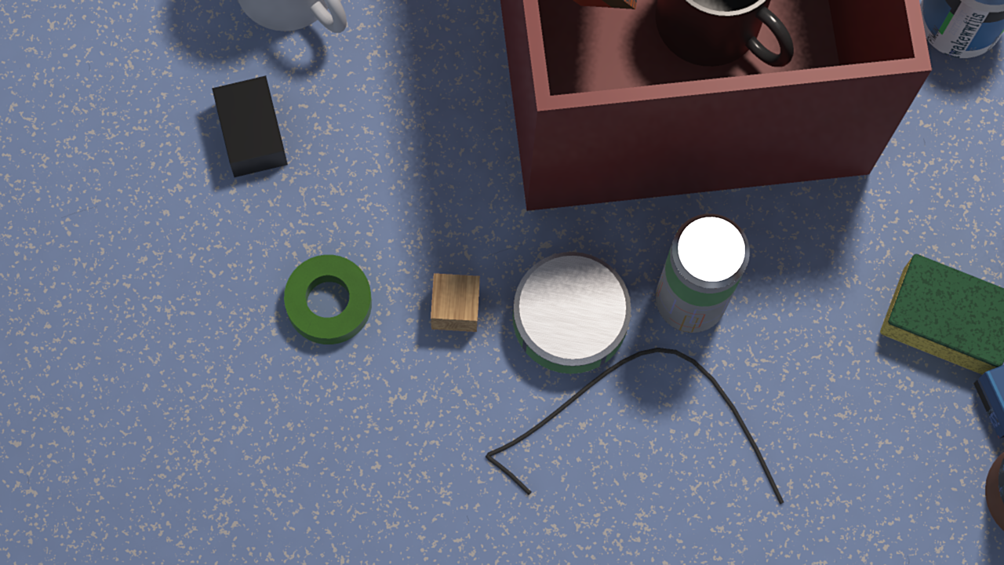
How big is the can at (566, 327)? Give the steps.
Physical span ≈ 8.8 cm
Opposite edges: (554, 370), (587, 254)
Span in pixels = √((587 − 554)² + (370 − 254)²) = 121 px
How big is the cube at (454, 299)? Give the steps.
Physical span ≈ 4.0 cm
Opposite edges: (453, 329), (456, 274)
Span in pixels = √((456 − 453)² + (329 − 274)²) = 55 px
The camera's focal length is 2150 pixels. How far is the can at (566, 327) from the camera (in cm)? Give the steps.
Distance from the camera = focal length × physical span / span in pixels = 2150 × 8.8 / 121 = 156.4 cm
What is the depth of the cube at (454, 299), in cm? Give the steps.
Distance from the camera = focal length × physical span / span in pixels = 2150 × 4.0 / 55 = 156.4 cm
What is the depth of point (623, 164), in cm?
152.6
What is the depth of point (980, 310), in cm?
155.7
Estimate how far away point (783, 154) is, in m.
1.547
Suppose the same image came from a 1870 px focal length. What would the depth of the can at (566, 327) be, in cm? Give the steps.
Distance from the camera = focal length × physical span / span in pixels = 1870 × 8.8 / 121 = 136.0 cm
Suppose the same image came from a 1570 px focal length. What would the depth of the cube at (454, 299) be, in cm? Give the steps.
Distance from the camera = focal length × physical span / span in pixels = 1570 × 4.0 / 55 = 114.2 cm
